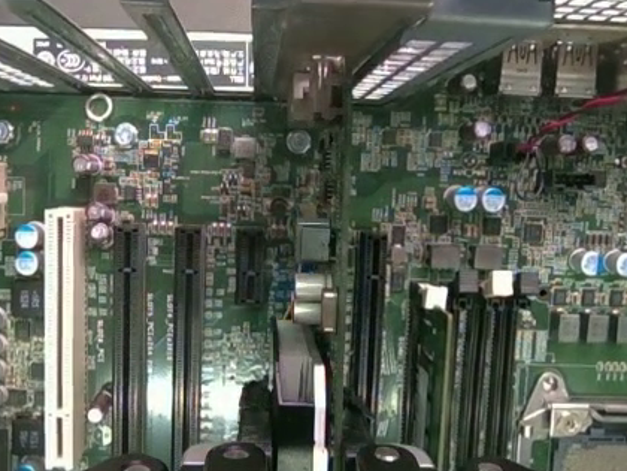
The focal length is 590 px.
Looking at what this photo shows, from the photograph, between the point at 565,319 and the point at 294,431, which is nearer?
the point at 294,431

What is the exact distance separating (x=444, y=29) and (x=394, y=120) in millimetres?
105

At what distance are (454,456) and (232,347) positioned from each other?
3.50 inches

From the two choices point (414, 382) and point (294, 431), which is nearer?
point (294, 431)

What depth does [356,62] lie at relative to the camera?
0.13 metres

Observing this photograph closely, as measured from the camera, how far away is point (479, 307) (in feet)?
0.67

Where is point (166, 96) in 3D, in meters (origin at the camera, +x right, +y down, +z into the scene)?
(-0.049, -0.046, 0.191)

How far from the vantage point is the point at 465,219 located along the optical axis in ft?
0.68

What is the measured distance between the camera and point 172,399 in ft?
0.67

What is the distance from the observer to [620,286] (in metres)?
0.21

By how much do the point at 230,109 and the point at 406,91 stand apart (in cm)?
6.1

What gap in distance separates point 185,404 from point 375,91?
123mm

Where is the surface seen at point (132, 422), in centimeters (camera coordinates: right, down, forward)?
(-6.3, 6.5, 20.1)

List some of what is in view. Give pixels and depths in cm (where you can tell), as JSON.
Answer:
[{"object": "gpu", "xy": [302, 414]}, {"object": "motherboard", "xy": [212, 157], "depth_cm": 19.7}, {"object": "silver CPU socket", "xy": [611, 458], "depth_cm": 21.9}, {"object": "white connector", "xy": [64, 322], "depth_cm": 18.7}]

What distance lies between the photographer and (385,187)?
20.4 cm

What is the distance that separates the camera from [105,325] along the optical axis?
0.651 feet

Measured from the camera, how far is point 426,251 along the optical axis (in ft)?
0.68
